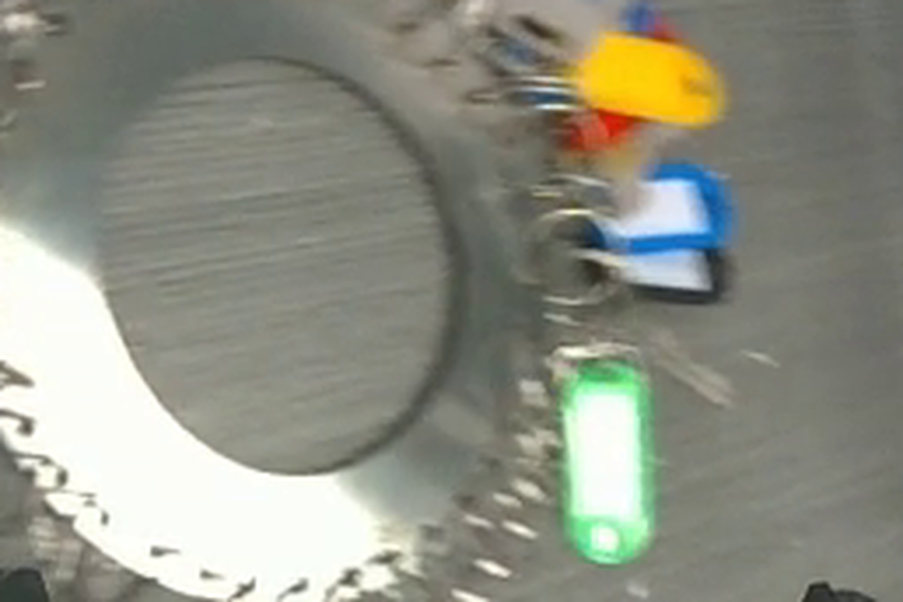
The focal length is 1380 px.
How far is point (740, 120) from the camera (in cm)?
37.0
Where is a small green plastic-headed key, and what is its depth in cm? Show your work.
Pixel: (603, 400)
Opposite edges: (604, 358), (611, 561)
Apparent span = sqrt((611 - 604)^2 + (561 - 358)^2) = 203 px
Real span: about 4.9 cm
Distance from the camera = focal length * real span / apparent span = 1380 * 4.9 / 203 = 33.3 cm
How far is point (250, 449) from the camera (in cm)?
28.0
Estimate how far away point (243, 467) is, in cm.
27.9
